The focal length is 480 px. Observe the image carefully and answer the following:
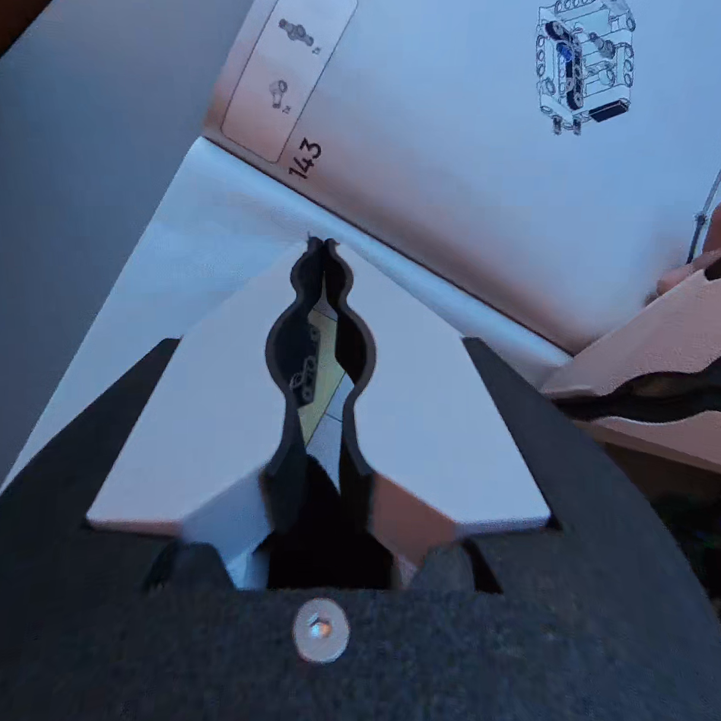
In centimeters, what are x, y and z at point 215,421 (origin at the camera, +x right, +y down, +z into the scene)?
(-2.4, 0.9, 7.9)

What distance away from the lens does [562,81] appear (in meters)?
0.156

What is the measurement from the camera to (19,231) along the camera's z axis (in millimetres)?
136

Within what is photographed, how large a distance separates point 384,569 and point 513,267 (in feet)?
0.357

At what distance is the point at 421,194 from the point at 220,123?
66 mm

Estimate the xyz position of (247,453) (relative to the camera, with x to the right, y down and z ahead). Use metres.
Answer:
(-0.017, 0.014, 0.074)

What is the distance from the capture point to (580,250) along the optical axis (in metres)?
0.163

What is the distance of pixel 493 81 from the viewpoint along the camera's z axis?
0.149m

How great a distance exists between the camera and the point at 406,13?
5.44 inches

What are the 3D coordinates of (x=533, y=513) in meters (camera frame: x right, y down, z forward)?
(0.023, 0.020, 0.070)

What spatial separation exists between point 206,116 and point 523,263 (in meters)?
0.112

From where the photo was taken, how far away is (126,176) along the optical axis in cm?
14.0

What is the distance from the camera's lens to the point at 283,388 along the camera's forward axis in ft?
0.287

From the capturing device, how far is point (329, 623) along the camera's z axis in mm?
56

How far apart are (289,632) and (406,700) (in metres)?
0.013

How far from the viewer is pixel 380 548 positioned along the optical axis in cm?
16.8
